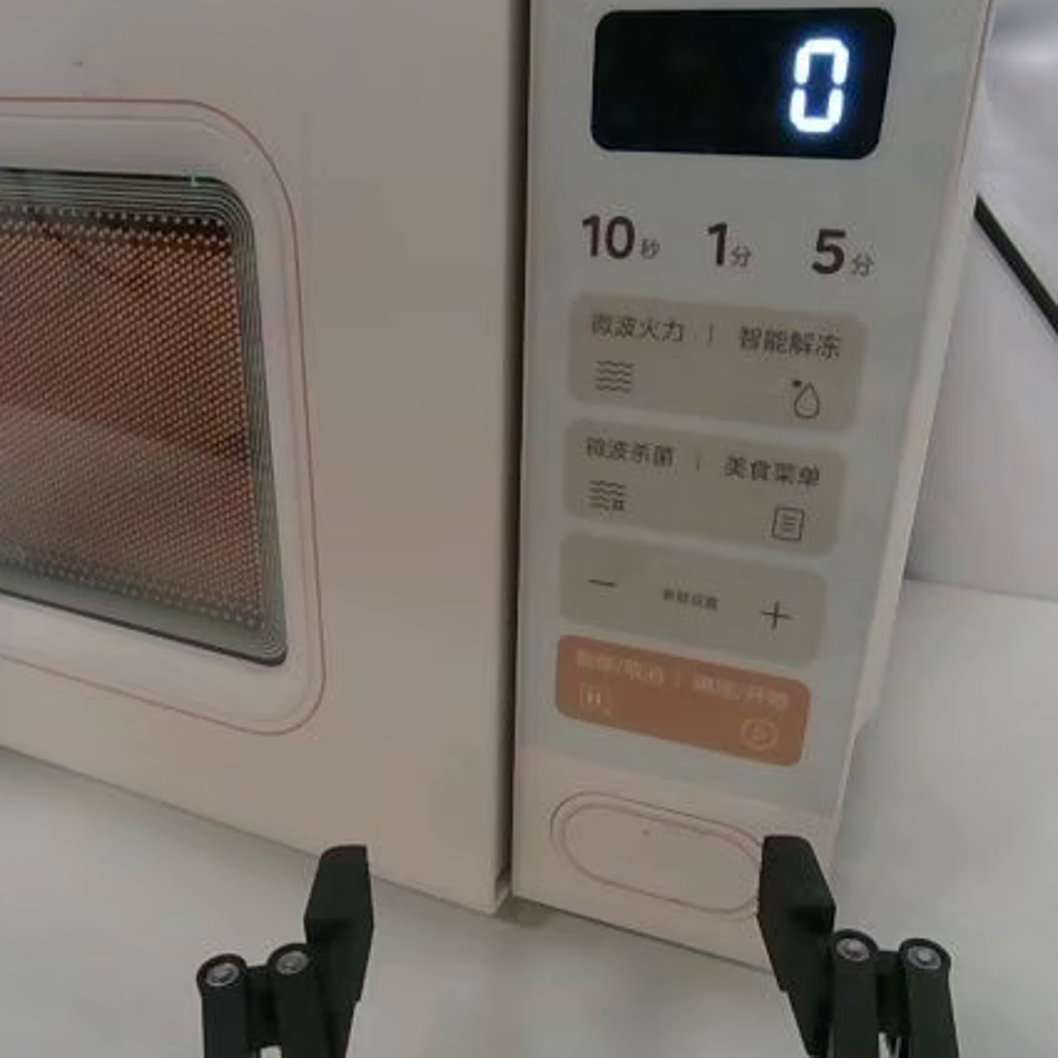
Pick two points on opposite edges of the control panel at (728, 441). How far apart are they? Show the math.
True size ≈ 8.1 cm
Opposite edges: (527, 434), (922, 448)
Size in pixels = √((922 - 527)² + (448 - 434)²) = 395 px
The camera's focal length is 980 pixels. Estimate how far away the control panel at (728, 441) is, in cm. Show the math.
Distance = focal length × true size / size in pixels = 980 × 8.1 / 395 = 20.1 cm
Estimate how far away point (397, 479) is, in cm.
23.3
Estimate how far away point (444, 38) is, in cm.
19.0
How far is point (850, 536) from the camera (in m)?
0.198
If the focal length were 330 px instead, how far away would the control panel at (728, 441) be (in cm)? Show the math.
Distance = focal length × true size / size in pixels = 330 × 8.1 / 395 = 6.8 cm
